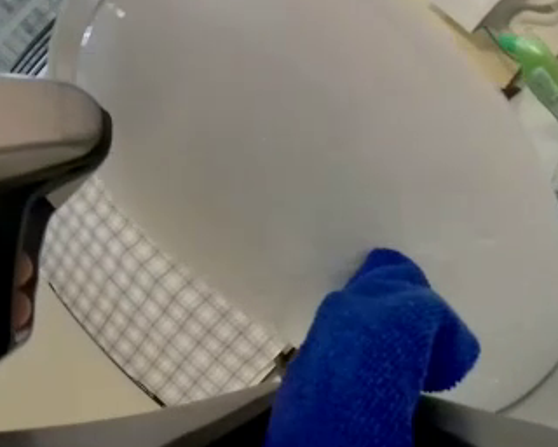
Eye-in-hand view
Q1. Can you tell how far the spot at pixel (x=358, y=402) is from the camera, in cm? Format: JSON
A1. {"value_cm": 5.6}

Q2. Is the gap between the camera and the spot at pixel (x=386, y=308) smaller than 5 centimetres? Format: JSON
A2. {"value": false}

Q3. Check whether the distance from the camera to the spot at pixel (x=300, y=372) exceeds 4 centimetres. Format: JSON
A3. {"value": true}

Q4. I'd like the distance from the camera to the spot at pixel (x=349, y=372). Give it in cm. Format: JSON
A4. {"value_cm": 6.1}

Q5. How much distance lies between the spot at pixel (x=387, y=315) and the spot at pixel (x=349, y=372), point to point, in cm? Format: JSON
A5. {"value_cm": 2.1}

Q6. What's the camera depth reading for the spot at pixel (x=309, y=411), in cm? Format: JSON
A6. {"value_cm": 5.9}

Q7. Tell me the distance from the camera to the spot at pixel (x=387, y=315). Give it in cm. Format: JSON
A7. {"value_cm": 7.0}

